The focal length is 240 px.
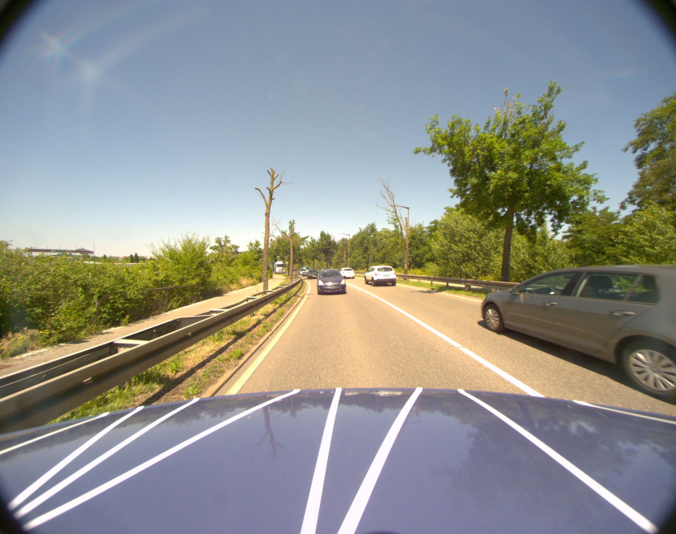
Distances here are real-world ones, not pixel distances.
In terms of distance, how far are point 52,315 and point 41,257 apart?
2015mm

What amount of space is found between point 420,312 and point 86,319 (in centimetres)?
860

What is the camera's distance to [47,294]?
4569 millimetres

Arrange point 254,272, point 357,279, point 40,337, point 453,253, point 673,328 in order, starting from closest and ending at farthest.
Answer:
1. point 673,328
2. point 40,337
3. point 453,253
4. point 254,272
5. point 357,279

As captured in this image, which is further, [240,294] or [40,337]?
[240,294]

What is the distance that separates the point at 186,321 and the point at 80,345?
2455 mm

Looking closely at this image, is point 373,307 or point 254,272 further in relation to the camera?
point 254,272

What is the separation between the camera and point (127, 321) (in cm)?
588

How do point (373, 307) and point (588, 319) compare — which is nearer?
point (588, 319)

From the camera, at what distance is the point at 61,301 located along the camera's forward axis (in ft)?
15.4

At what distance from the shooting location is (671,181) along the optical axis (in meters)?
14.0

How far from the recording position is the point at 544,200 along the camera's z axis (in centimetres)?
965

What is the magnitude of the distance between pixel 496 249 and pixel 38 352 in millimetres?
25548

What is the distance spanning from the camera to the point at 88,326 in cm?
483

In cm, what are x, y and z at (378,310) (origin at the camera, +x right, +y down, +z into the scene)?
(150, 154, 902)

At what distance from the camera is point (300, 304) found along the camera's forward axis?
10.9m

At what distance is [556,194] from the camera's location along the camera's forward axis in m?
8.24

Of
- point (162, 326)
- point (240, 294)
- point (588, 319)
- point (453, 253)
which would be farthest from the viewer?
point (453, 253)

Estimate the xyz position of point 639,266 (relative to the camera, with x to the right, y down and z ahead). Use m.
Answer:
(13.75, -0.16, 10.89)

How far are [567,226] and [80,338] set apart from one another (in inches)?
553

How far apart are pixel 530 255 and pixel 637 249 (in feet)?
13.9

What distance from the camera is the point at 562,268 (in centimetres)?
1463

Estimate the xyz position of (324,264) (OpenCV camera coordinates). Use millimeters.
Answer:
(-5072, -1793, 78707)
